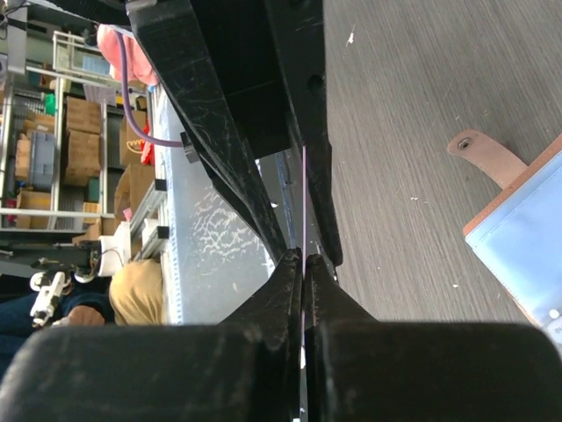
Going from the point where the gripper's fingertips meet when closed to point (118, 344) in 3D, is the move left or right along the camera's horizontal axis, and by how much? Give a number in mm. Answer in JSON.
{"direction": "left", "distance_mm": 24}

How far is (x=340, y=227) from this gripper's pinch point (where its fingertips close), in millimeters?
243

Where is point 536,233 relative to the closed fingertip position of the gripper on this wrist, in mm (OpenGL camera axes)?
(144, 7, -65)

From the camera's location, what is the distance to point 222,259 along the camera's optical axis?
2.012ft

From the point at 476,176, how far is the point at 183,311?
0.62 m

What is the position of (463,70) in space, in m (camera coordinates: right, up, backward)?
(0.139, 0.107, -0.278)

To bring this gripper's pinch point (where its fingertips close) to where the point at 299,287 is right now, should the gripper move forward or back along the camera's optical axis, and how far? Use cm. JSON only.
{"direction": "back", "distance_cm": 4.2}

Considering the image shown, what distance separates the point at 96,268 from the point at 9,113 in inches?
142.24

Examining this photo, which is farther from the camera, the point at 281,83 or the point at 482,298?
the point at 482,298

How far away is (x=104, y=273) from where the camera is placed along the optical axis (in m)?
1.04

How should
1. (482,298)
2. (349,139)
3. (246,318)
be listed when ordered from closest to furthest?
(246,318)
(482,298)
(349,139)

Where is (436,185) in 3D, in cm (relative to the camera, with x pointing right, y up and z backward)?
(12.4, 2.0, -29.2)

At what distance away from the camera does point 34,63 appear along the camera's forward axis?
4357 millimetres

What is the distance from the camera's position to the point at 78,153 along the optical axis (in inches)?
150.58

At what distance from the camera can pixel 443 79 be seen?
0.29 m

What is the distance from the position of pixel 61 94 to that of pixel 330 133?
441.9 cm

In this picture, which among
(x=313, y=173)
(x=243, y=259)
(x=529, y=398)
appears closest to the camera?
(x=529, y=398)

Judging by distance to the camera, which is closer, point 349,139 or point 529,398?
point 529,398

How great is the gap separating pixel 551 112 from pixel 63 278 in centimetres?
113.4

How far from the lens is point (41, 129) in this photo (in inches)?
151.02

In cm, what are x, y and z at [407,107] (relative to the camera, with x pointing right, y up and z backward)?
(11.0, 8.9, -32.1)

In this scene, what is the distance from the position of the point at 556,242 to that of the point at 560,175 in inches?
1.52

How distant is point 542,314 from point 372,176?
181 mm

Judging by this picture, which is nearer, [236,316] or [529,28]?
[236,316]

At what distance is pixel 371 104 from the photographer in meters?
0.36

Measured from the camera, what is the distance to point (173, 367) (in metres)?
0.03

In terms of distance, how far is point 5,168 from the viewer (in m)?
3.52
